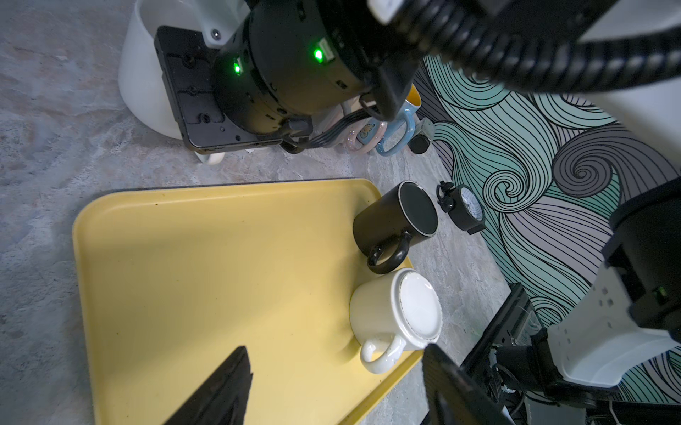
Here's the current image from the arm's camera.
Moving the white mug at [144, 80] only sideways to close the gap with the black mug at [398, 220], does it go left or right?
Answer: right
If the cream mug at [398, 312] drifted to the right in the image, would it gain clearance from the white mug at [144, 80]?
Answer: yes
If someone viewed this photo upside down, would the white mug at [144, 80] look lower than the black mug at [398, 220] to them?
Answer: yes
